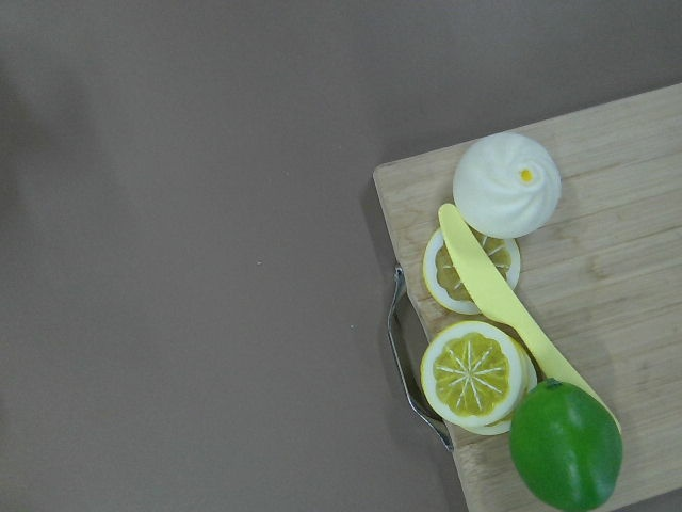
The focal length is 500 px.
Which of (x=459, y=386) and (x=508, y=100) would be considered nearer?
(x=459, y=386)

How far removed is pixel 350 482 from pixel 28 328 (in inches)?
8.52

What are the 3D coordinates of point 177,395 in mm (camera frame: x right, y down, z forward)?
(-100, 83, 301)

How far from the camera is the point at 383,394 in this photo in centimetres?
30.7

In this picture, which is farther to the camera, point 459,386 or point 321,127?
point 321,127

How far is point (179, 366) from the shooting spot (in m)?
0.302

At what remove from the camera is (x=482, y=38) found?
31.9 cm

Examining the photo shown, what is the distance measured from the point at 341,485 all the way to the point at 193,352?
12.2 centimetres

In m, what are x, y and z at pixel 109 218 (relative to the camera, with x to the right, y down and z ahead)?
(-0.142, -0.025, 0.303)

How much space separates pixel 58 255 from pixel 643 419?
368mm

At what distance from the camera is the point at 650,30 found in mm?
324

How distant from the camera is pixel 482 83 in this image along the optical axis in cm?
31.8

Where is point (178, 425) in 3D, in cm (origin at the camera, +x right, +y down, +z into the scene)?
(-9.9, 10.1, 30.0)

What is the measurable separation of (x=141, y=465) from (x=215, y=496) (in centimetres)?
4.9

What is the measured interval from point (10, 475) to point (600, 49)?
45.4 cm

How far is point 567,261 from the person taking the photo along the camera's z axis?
0.299 meters

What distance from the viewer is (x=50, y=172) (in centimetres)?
30.2

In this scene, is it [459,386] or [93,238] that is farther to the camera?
[93,238]

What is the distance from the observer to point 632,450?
0.297 meters

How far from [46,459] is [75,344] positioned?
0.070 m

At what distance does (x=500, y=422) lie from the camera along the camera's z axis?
284mm
